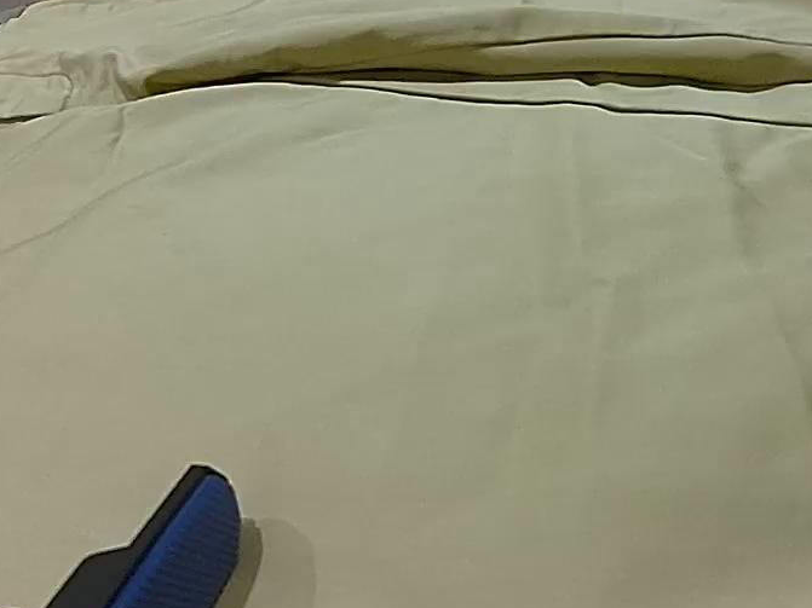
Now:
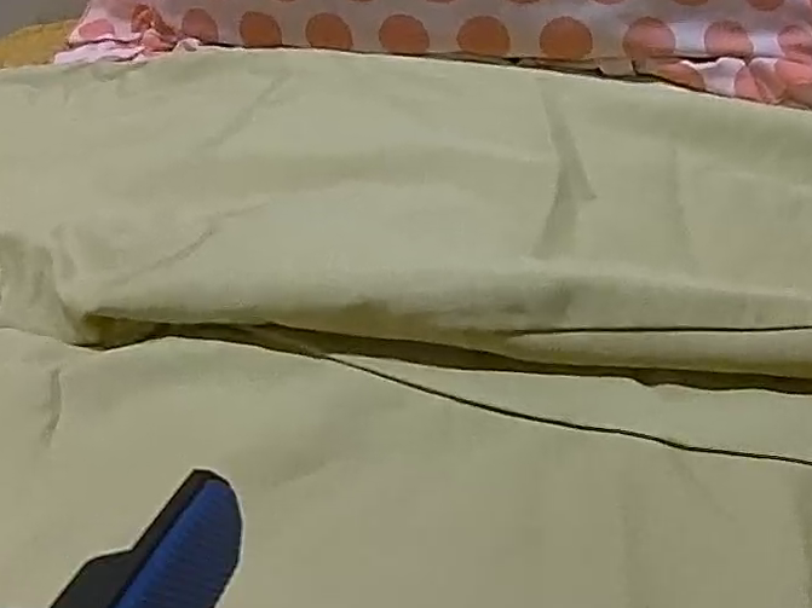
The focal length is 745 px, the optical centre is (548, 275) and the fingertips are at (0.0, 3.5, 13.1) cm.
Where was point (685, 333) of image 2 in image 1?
[614, 39]
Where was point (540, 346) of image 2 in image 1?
[502, 56]
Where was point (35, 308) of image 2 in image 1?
[102, 93]
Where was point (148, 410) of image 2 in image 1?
[198, 121]
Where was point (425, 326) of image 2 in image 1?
[414, 48]
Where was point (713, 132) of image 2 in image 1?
out of view
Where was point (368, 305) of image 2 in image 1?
[372, 32]
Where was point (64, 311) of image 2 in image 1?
[126, 87]
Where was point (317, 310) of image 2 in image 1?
[332, 42]
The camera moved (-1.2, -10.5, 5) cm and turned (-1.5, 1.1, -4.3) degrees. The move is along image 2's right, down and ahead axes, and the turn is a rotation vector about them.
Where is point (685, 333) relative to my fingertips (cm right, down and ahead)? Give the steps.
Same point in image 1: (614, 39)
Lens distortion: small
With the camera's turn undone = (614, 39) rotated by (1.5, -1.1, 4.3) degrees = (618, 23)
Shift in y = 23 − 333 = -310 px
Pixels from centre = 23 − 275 = -252 px
Depth = (focal length × move down − pixels from centre × move ahead) ÷ shift = (745 × (-10.5) − (-252) × 5) ÷ (-310) = (-7822.5 − (-1260)) ÷ (-310) = -6562.5 ÷ (-310) = 21.2 cm
Right of the camera = (x − centre x) × depth ÷ focal length = (685 − 548) × 21.2 ÷ 745 = 3.9 cm
Down from the camera = (y − centre y) × depth ÷ focal length = (333 − 275) × 21.2 ÷ 745 = 1.7 cm
From the fingertips = (right, down, depth) − fingertips = (3.9, 1.7, 21.2) − (0.0, 3.5, 13.1) = (3.9, -1.8, 8.1) cm
Between the fingers? no
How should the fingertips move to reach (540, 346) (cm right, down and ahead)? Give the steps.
Same point in image 1: (502, 56)
Lens distortion: small
With the camera's turn undone = (502, 56) rotated by (1.5, -1.1, 4.3) degrees = (505, 31)
Shift in y = 31 − 346 = -315 px
Pixels from centre = 31 − 275 = -244 px
Depth = (focal length × move down − pixels from centre × move ahead) ÷ shift = (745 × (-10.5) − (-244) × 5) ÷ (-315) = (-7822.5 − (-1220)) ÷ (-315) = -6602.5 ÷ (-315) = 21.0 cm
Right of the camera = (x − centre x) × depth ÷ focal length = (540 − 548) × 21.0 ÷ 745 = -0.2 cm
Down from the camera = (y − centre y) × depth ÷ focal length = (346 − 275) × 21.0 ÷ 745 = 2.0 cm
From the fingertips = (right, down, depth) − fingertips = (-0.2, 2.0, 21.0) − (0.0, 3.5, 13.1) = (-0.2, -1.5, 7.9) cm
Between the fingers? no
